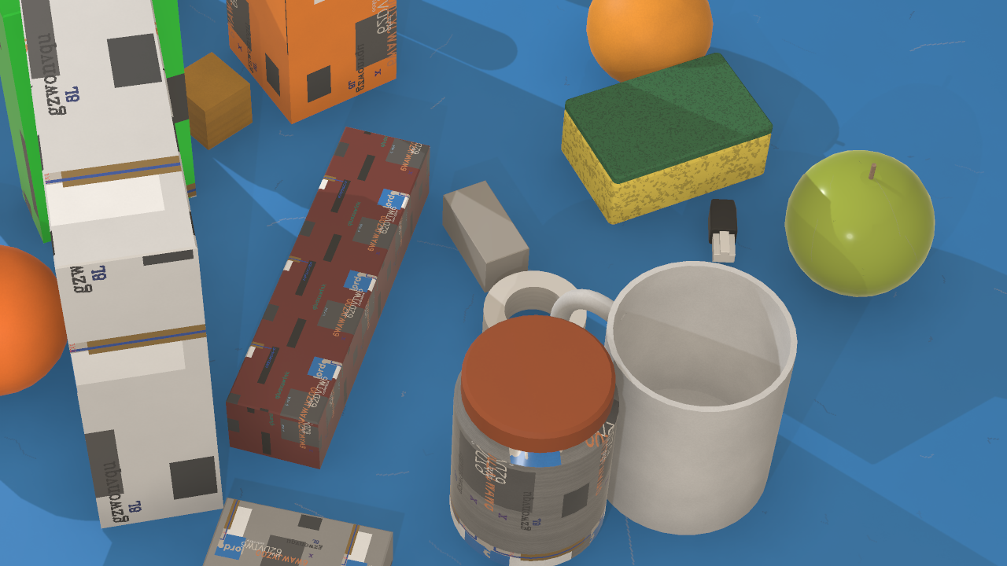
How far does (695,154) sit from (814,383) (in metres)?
0.14

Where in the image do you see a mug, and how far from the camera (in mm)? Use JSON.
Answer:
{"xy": [698, 362], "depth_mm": 1155}

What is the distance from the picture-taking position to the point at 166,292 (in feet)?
3.23

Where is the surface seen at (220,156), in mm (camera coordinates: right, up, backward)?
(-157, 70, -1268)

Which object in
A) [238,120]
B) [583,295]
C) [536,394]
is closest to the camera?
[536,394]

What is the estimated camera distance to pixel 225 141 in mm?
1275

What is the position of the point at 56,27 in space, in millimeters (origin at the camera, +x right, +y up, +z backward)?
(-205, 117, -1044)

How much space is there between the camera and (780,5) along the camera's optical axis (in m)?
1.36

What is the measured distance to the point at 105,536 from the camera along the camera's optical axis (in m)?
1.11

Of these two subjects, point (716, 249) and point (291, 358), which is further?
point (716, 249)

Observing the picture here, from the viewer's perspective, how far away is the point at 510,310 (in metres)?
1.20

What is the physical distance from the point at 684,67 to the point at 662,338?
199mm

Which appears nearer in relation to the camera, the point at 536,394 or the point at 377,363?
the point at 536,394

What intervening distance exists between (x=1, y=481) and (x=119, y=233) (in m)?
0.22

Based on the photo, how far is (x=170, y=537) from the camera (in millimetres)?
1110

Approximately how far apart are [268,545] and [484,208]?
23.8cm

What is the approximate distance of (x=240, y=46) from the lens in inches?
51.33

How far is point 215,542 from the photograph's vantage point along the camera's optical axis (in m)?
1.08
